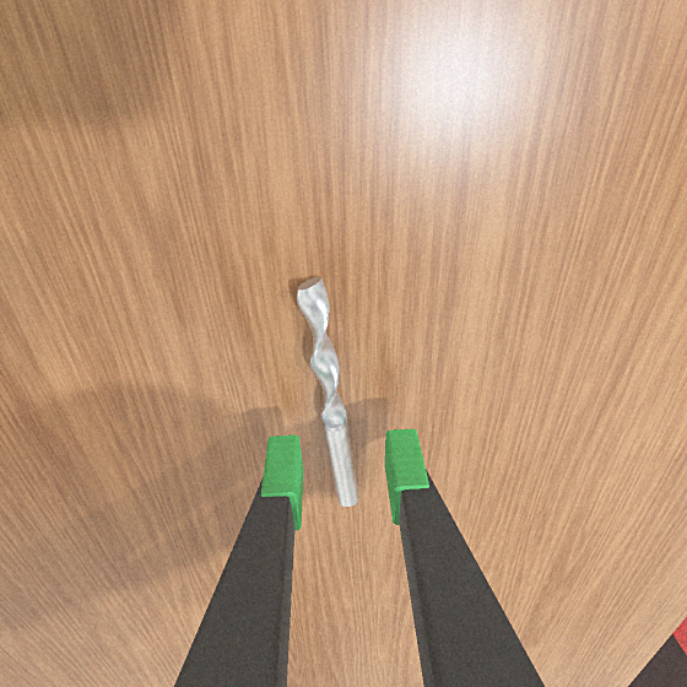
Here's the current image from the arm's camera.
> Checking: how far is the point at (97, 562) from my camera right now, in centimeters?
17.8 cm.
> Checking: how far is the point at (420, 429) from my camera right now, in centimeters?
15.3 cm.
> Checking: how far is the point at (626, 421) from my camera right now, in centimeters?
16.1 cm.
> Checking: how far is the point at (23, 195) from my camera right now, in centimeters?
10.0 cm.
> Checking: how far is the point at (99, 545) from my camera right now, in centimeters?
17.2 cm.
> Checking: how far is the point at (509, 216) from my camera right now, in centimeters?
11.3 cm.
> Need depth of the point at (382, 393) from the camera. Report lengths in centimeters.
14.2 cm.
